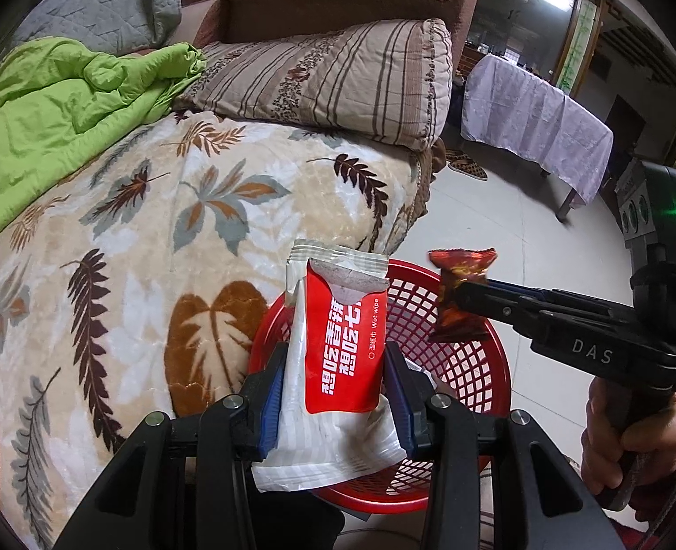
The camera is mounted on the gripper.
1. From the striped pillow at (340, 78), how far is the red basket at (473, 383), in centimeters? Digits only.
49.3
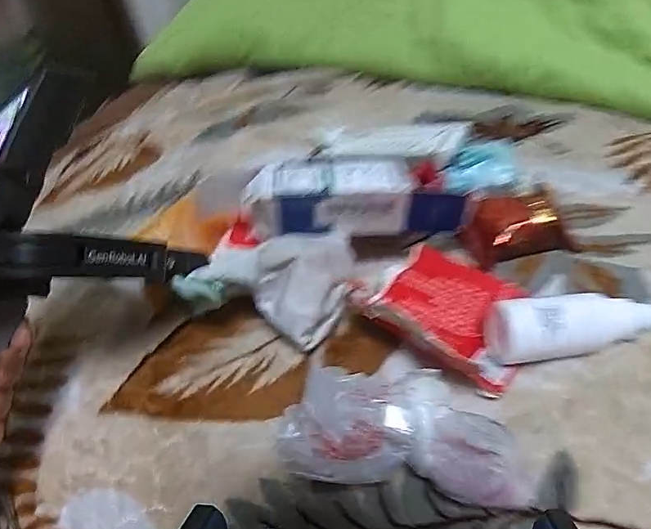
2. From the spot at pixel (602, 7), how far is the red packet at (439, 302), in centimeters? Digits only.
47.4
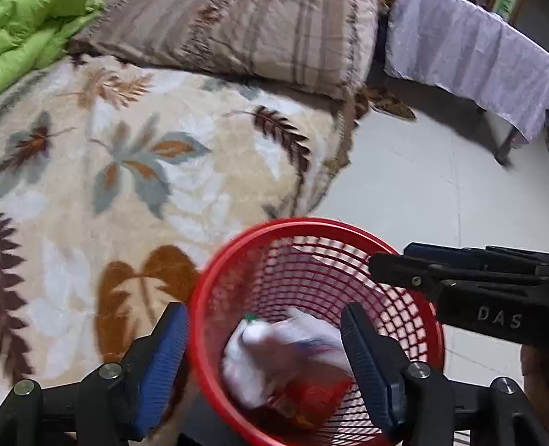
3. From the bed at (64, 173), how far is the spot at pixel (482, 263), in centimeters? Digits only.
38.4
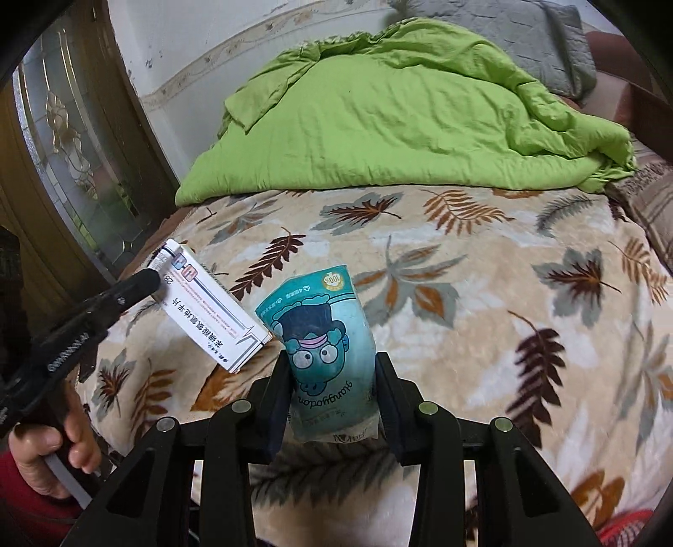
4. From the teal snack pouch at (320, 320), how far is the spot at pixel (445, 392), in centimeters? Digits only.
14.8
